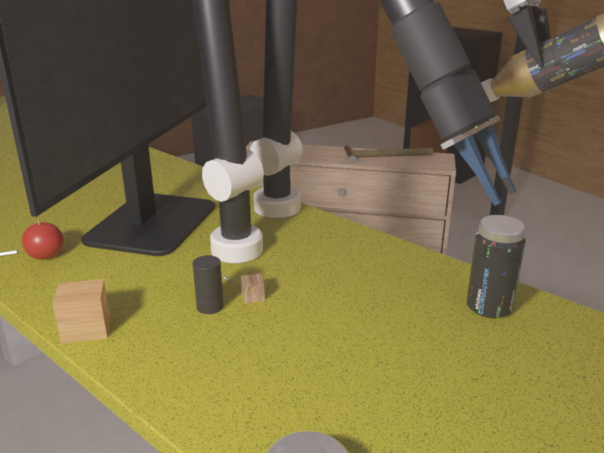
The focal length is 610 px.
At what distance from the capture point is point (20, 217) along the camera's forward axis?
3.688ft

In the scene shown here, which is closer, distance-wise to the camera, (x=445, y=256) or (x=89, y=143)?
(x=89, y=143)

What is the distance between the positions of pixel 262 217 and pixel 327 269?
0.219 metres

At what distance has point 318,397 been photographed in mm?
694

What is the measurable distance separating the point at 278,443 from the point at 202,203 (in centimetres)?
64.5

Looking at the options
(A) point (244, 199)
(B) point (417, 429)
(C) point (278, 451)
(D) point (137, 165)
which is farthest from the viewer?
(D) point (137, 165)

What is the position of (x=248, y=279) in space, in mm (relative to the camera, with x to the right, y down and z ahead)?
(-76, 76, 869)

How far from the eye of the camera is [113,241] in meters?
1.016

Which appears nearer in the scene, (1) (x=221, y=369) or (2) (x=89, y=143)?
(1) (x=221, y=369)

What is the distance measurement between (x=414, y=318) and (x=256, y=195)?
419mm

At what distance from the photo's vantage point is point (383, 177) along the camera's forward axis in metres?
2.027

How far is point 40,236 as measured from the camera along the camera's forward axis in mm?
948

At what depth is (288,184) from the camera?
111.7 cm

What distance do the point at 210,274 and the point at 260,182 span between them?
0.200m

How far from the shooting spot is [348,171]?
204.1 centimetres

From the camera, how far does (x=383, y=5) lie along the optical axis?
0.652m

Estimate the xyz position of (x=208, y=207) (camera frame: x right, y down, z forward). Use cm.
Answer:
(-17.5, -3.6, 114.0)
